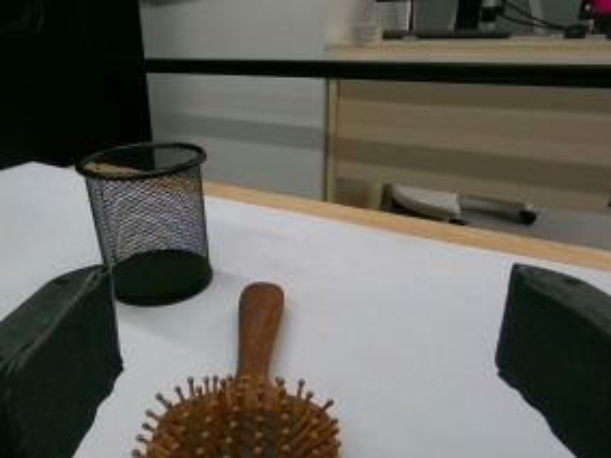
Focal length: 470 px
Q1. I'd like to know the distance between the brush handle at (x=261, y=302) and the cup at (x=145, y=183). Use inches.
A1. 4.2 in

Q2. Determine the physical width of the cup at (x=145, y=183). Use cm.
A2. 7.6 cm

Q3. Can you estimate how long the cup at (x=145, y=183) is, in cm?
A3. 12.6 cm

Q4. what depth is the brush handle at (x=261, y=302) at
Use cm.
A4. 30.1 cm

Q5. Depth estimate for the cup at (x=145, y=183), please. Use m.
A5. 0.298 m

